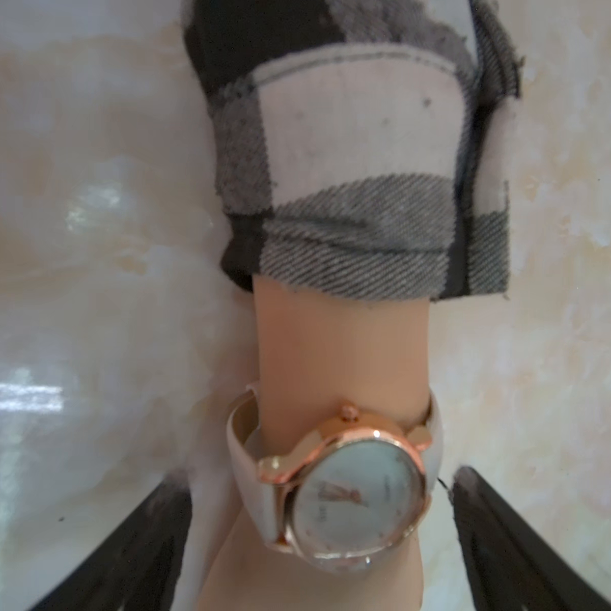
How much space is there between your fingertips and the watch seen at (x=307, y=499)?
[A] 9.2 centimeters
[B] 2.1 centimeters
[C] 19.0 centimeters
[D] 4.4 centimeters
[B] 2.1 centimeters

